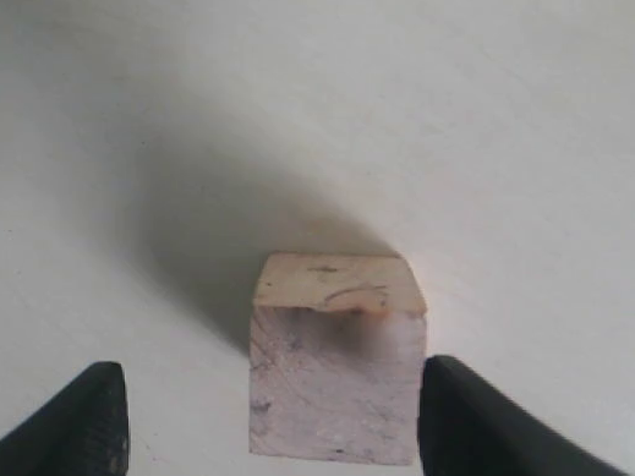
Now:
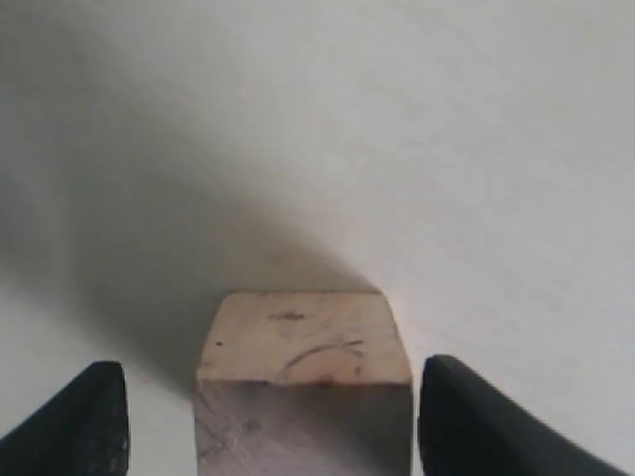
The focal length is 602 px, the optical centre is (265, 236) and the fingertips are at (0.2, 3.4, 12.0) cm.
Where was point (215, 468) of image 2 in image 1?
[264, 380]
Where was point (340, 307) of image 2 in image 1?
[367, 265]
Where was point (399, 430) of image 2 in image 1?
[415, 351]
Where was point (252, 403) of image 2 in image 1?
[297, 327]
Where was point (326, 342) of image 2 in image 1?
[356, 285]
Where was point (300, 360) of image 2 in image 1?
[336, 296]
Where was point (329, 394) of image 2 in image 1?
[360, 320]
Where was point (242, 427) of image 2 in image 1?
[288, 346]
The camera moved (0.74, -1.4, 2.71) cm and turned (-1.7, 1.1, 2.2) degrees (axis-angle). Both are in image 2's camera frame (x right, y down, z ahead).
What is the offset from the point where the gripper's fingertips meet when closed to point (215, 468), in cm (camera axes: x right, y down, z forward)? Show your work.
In image 1: (264, 380)
Lens distortion: small
Without the rotation = (264, 380) rotated by (1.7, -1.1, -2.2) degrees = (258, 361)
Parallax in y = 361 - 468 = -107 px
Pixels from centre = 361 - 236 = 125 px
Depth = (focal length * move down - pixels from centre * move ahead) / parallax = (602 * (-1.4) - 125 * 2.71) / (-107) = (-842.8 - 338.75) / (-107) = -1181.55 / (-107) = 11.0 cm
Right of the camera = (x - centre x) * depth / focal length = (215 - 265) * 11.0 / 602 = -0.9 cm
Down from the camera = (y - centre y) * depth / focal length = (468 - 236) * 11.0 / 602 = 4.2 cm
From the fingertips = (right, down, depth) - fingertips = (-0.9, 4.2, 11.0) - (0.2, 3.4, 12.0) = (-1.1, 0.8, -1.0) cm
Between the fingers? yes
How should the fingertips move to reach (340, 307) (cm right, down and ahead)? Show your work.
In image 1: (367, 265)
Lens distortion: small
Without the rotation = (367, 265) rotated by (1.7, -1.1, -2.2) degrees = (356, 243)
Parallax in y = 243 - 307 = -64 px
Pixels from centre = 243 - 236 = 7 px
Depth = (focal length * move down - pixels from centre * move ahead) / parallax = (602 * (-1.4) - 7 * 2.71) / (-64) = (-842.8 - 18.97) / (-64) = -861.77 / (-64) = 13.5 cm
Right of the camera = (x - centre x) * depth / focal length = (340 - 265) * 13.5 / 602 = 1.7 cm
Down from the camera = (y - centre y) * depth / focal length = (307 - 236) * 13.5 / 602 = 1.6 cm
From the fingertips = (right, down, depth) - fingertips = (1.7, 1.6, 13.5) - (0.2, 3.4, 12.0) = (1.5, -1.8, 1.5) cm
Between the fingers? no
